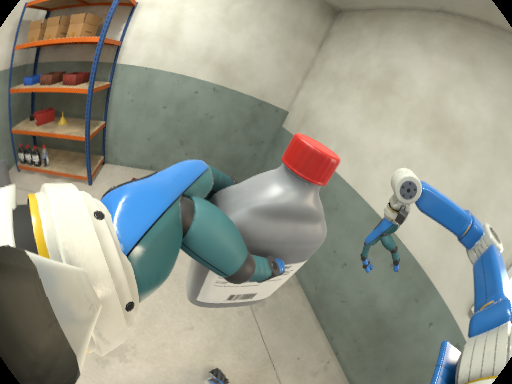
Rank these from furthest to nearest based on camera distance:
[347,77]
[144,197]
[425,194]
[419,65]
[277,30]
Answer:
[277,30] → [347,77] → [419,65] → [425,194] → [144,197]

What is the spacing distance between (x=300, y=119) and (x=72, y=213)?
6.702 ft

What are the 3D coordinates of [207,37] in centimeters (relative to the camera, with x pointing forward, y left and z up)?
(125.9, 45.9, 146.3)

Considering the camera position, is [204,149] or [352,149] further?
[204,149]

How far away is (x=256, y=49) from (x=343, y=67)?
879 mm

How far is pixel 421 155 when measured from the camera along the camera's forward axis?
2.505 ft

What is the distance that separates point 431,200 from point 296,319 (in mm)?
1356

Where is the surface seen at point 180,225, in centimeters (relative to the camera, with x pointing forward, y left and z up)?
(7.3, 3.2, -1.4)

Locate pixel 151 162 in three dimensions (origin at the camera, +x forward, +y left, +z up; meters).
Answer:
(1.879, 1.217, 0.343)

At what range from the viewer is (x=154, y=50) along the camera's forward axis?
1167mm

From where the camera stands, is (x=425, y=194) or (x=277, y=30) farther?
(x=277, y=30)

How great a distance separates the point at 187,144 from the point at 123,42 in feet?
4.46

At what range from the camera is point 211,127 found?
6.175 ft

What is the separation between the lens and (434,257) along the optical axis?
616mm

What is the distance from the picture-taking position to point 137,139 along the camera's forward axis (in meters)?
1.66

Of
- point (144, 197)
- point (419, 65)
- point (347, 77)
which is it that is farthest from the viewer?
point (347, 77)

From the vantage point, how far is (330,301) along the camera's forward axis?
1182mm

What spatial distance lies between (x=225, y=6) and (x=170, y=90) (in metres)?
1.02

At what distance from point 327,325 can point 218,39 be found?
2.71 m

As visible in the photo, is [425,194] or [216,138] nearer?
[425,194]

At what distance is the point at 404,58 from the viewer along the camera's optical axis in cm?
77.5

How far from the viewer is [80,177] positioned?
3.980 ft

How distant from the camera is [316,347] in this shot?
100.2 centimetres
